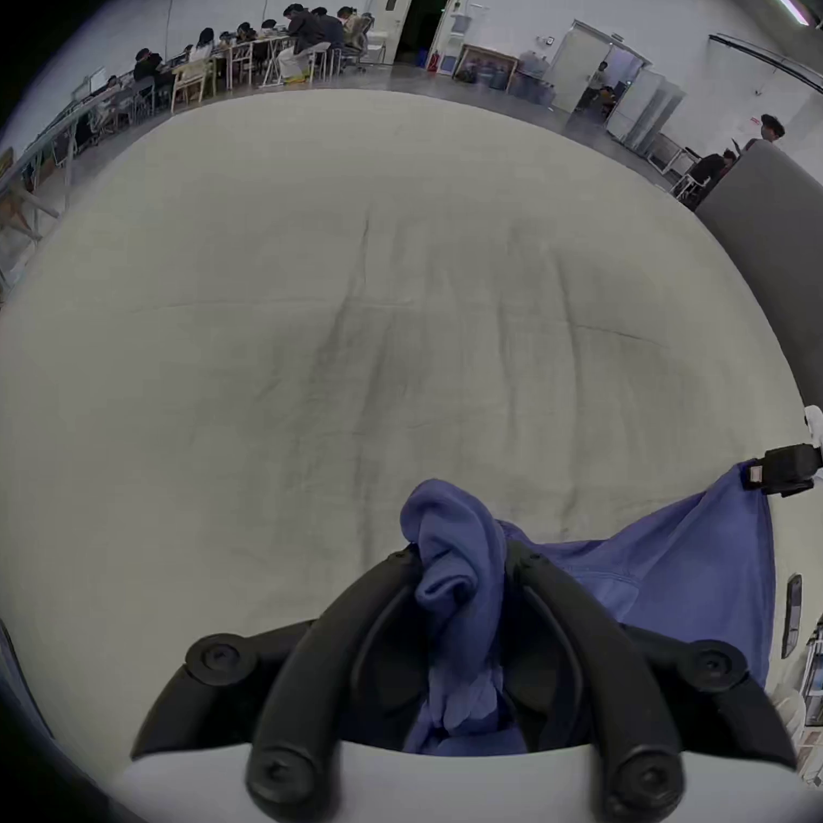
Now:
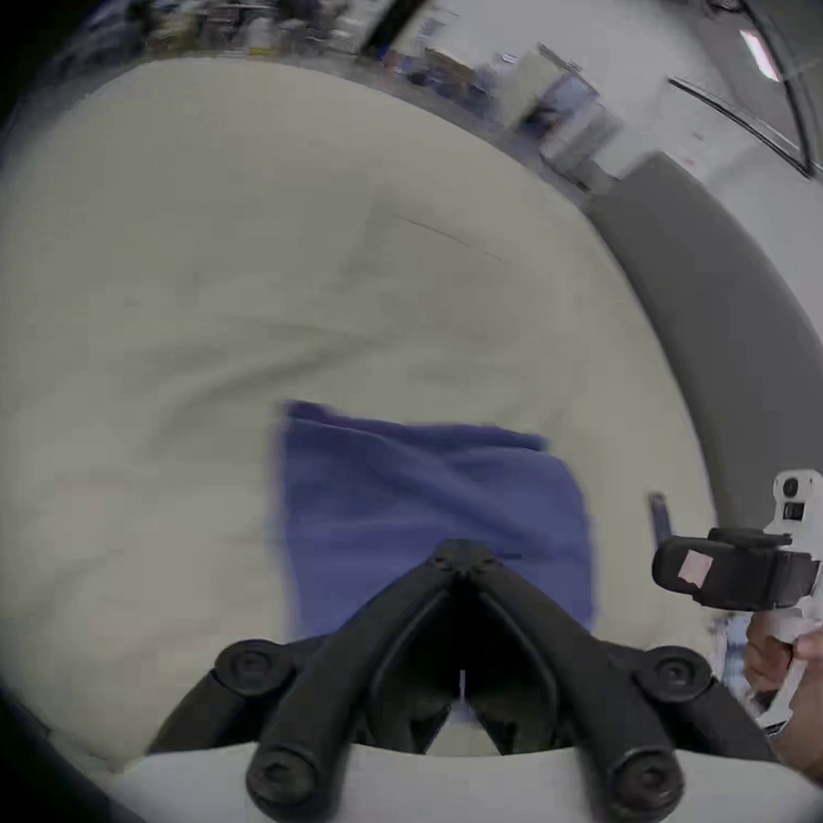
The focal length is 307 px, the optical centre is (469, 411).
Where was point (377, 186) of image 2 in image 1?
[521, 267]
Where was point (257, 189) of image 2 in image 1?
[357, 327]
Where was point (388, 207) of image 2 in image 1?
[550, 310]
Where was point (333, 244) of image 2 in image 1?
[512, 424]
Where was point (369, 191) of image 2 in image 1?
[517, 283]
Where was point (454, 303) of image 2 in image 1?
[657, 463]
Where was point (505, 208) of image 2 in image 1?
[646, 247]
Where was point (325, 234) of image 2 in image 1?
[495, 405]
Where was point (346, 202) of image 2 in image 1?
[498, 318]
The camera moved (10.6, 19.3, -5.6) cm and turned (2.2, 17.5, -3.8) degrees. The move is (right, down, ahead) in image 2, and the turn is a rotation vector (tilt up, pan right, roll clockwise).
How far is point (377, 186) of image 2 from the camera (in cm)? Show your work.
Match in image 1: (521, 267)
Lens distortion: too large to triangulate
Depth ≈ 35.5 cm
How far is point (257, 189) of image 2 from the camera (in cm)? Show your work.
Match in image 1: (357, 327)
Lens distortion: too large to triangulate
Depth ≈ 23.4 cm
